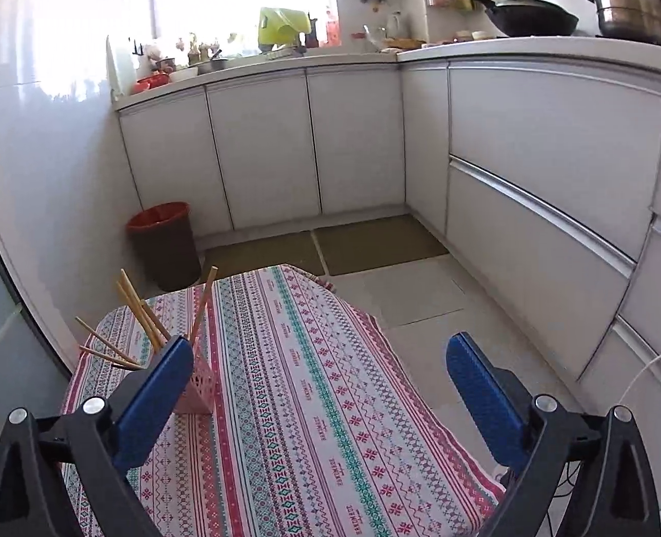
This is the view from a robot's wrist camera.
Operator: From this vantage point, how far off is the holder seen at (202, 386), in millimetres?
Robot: Estimated at 404 millimetres.
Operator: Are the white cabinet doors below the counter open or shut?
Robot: The white cabinet doors are shut.
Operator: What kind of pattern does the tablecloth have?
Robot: The tablecloth has colourful stripes filled with small geometric motifs.
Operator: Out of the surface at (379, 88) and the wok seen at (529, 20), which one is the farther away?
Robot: The surface at (379, 88) is farther.
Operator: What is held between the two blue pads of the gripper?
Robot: Nothing is held between the gripper's blue pads.
